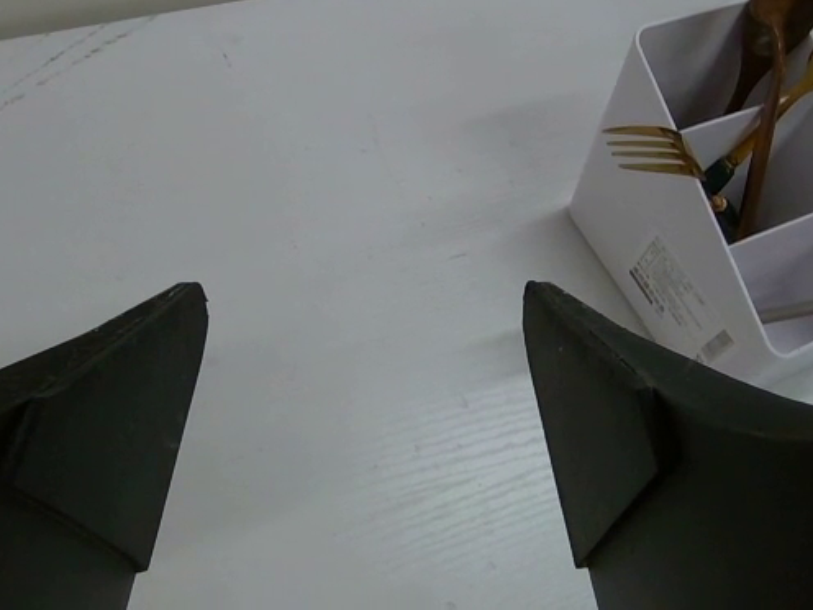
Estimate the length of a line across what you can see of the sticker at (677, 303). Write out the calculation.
True size: about 6.3 cm
Endpoints: (641, 253), (718, 359)
Apparent size = sqrt((718 - 641)^2 + (359 - 253)^2) = 131 px
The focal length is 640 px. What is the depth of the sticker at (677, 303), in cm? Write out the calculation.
Depth = focal length * true size / apparent size = 640 * 6.3 / 131 = 30.8 cm
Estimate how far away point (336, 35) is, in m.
0.483
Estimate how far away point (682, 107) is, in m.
0.347
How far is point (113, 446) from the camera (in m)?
0.100
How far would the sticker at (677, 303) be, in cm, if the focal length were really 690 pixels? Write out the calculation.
Depth = focal length * true size / apparent size = 690 * 6.3 / 131 = 33.2 cm
